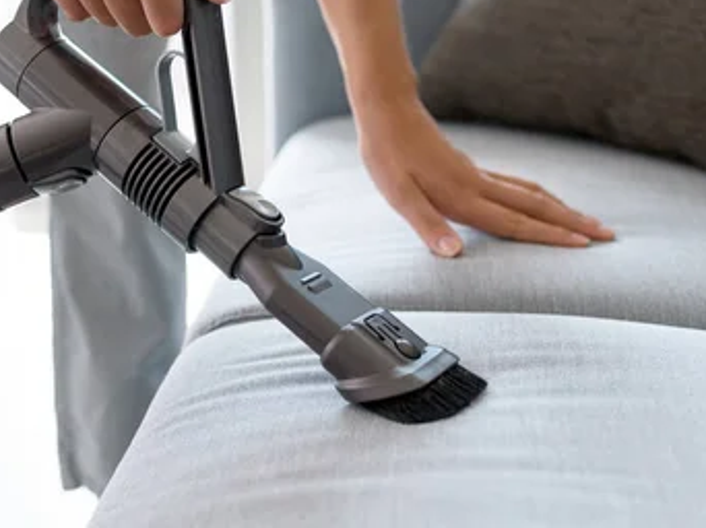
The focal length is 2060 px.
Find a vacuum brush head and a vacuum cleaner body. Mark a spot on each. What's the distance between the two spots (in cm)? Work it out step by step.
Vacuum brush head: at (399, 372), depth ~ 107.9 cm
Vacuum cleaner body: at (221, 199), depth ~ 106.9 cm
Gap in the image plane ~ 13.0 cm
Depth gap = 107.9 - 106.9 = 1.0 cm
Straight-line distance = sqrt(gap in the image plane**2 + depth gap**2) = sqrt(13.0**2 + 1.0**2) = 13.0 cm
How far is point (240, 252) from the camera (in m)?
1.08
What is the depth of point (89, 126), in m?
1.09
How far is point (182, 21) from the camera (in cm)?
102.2
